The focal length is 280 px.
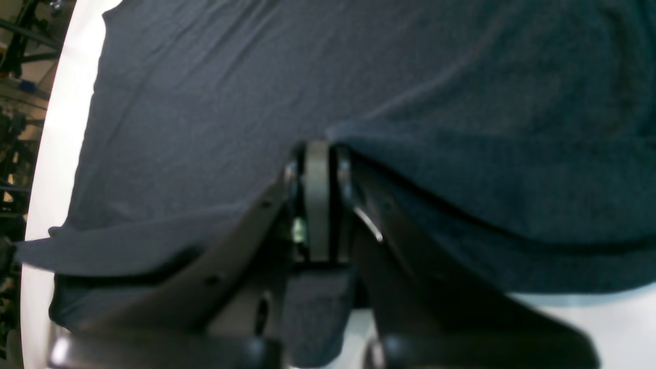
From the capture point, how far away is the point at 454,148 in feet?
0.465

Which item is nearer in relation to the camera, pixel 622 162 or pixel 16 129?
pixel 622 162

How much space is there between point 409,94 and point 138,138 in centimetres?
33.2

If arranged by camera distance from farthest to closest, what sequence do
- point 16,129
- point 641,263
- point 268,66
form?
point 16,129 → point 268,66 → point 641,263

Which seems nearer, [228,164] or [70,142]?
[228,164]

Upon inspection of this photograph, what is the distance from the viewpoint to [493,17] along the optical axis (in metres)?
0.160

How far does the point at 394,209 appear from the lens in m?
0.081

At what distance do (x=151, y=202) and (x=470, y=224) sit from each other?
0.306 meters

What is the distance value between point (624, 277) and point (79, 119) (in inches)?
26.12

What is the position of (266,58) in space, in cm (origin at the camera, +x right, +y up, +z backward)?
(-5.5, 11.4, -25.3)

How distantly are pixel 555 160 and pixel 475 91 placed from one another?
0.179 ft

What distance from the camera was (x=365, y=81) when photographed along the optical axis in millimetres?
195

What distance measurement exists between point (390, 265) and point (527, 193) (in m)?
0.095

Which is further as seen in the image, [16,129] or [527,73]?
[16,129]

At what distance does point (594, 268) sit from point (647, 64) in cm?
9.4

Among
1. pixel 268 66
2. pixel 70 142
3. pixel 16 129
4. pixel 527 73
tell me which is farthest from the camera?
pixel 16 129

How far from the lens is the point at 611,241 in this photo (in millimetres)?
116

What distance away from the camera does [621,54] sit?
12.7 cm

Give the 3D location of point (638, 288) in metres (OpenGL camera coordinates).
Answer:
(0.125, -0.042, -0.110)

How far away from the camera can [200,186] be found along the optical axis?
0.264m

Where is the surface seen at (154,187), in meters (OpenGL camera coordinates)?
(-0.188, -0.003, -0.303)

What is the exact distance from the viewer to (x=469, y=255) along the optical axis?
13.2cm

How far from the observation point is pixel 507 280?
0.407ft
